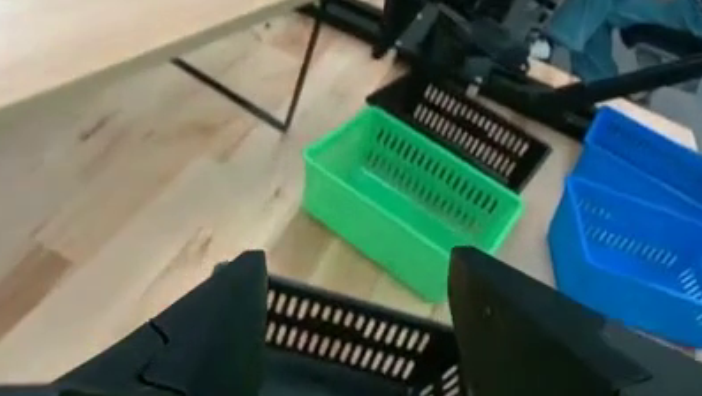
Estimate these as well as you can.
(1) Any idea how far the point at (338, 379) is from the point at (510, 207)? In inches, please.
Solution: 8.2
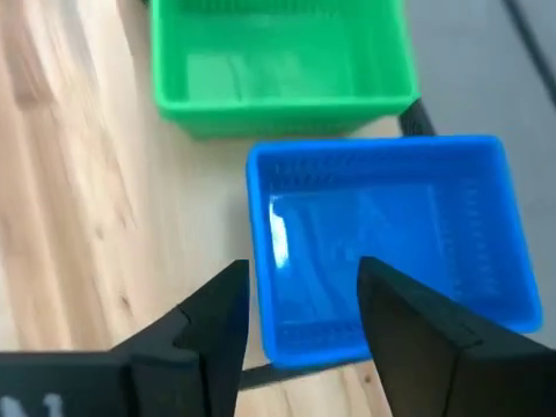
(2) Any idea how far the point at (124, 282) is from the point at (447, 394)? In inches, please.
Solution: 14.4
